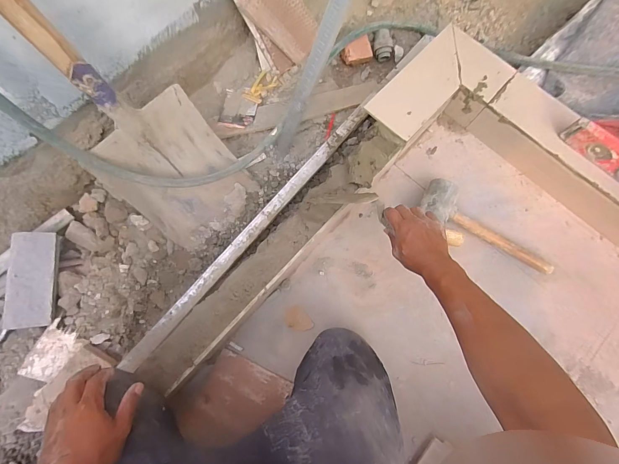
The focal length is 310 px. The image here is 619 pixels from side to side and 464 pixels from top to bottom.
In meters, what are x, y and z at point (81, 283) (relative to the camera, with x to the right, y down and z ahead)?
(-0.504, 0.114, 0.693)

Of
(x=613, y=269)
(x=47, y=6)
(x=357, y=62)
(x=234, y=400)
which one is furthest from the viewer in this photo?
(x=357, y=62)

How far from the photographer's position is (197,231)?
29.36 inches

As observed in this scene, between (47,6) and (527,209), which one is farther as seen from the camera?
(527,209)

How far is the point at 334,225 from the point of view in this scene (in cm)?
70.3

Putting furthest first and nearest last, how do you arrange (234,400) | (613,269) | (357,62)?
(357,62) → (613,269) → (234,400)

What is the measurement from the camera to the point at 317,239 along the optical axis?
69.4 centimetres

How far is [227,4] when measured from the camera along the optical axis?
69.8cm

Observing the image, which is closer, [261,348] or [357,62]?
[261,348]

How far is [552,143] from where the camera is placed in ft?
2.137

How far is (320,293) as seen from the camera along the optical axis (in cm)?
67.8

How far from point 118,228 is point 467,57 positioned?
885 mm

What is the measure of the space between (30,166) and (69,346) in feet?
1.249

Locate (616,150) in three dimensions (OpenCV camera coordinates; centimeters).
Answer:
(58.4, -15.5, 59.8)

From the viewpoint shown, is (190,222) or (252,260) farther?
(190,222)

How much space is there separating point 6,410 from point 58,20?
29.66 inches

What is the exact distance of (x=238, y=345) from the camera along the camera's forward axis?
2.142 ft

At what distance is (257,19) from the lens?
707mm

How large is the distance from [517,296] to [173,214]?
0.787m

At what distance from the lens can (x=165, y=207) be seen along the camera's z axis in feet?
2.330

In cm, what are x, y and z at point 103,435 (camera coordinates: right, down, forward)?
(-24.7, 24.5, 37.7)

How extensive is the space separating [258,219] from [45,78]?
0.453 m

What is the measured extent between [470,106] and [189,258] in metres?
0.732
